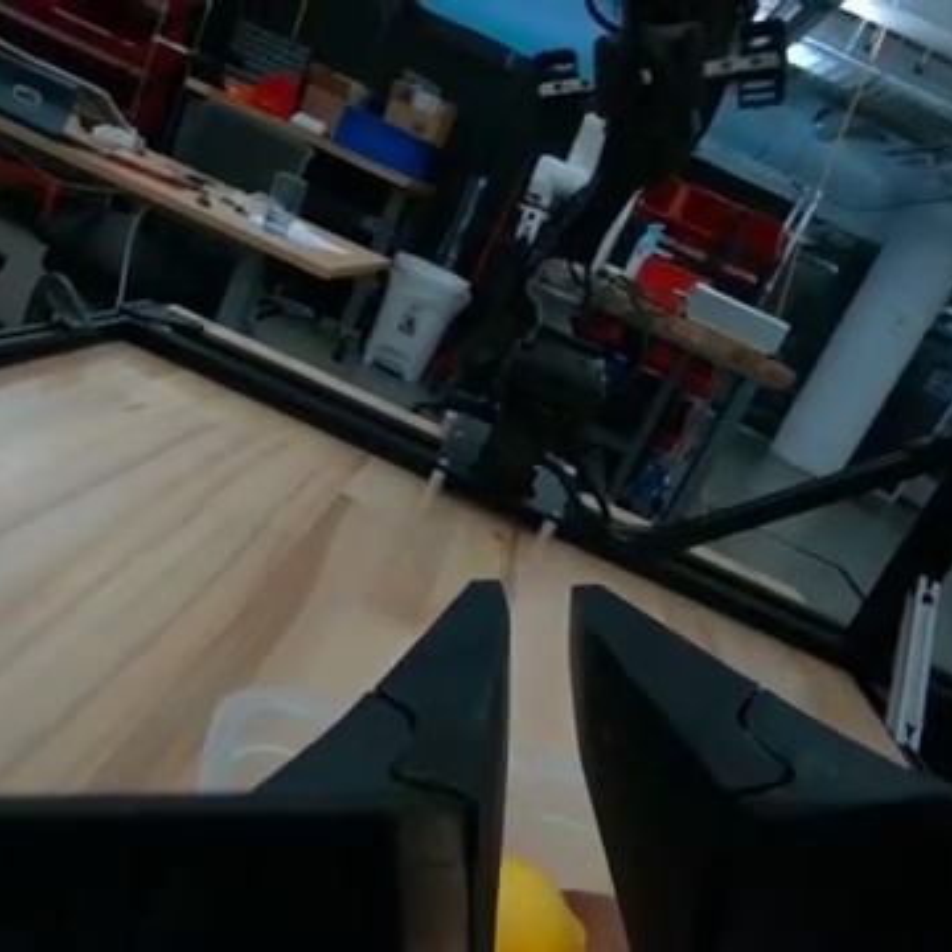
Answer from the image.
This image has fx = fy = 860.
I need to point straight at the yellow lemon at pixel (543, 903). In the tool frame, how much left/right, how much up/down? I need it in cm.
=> The in-plane displacement from the gripper axis to the yellow lemon at pixel (543, 903) amounts to 1.7 centimeters right and 17.5 centimeters down.
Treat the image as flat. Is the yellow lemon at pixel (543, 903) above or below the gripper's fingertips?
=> The yellow lemon at pixel (543, 903) appears below the gripper's fingertips in the image.
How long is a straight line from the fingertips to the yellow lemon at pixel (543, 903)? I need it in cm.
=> Around 21.6 centimeters to the yellow lemon at pixel (543, 903).
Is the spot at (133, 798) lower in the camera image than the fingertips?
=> Yes.
